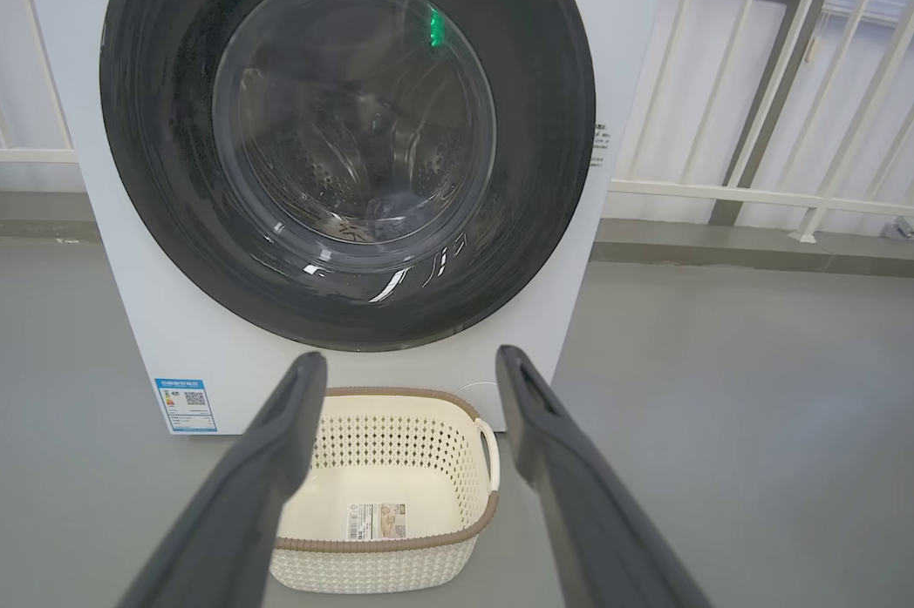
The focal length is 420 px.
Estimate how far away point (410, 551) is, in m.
0.382
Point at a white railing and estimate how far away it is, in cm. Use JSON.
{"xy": [821, 199], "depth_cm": 137.3}
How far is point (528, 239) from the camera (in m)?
0.450
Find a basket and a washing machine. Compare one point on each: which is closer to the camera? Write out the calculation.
Basket: pixel (399, 456), depth: about 60.1 cm
Washing machine: pixel (348, 134), depth: about 46.2 cm
Comparison: 46.2 < 60.1
Closer: washing machine
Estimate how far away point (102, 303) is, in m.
0.930
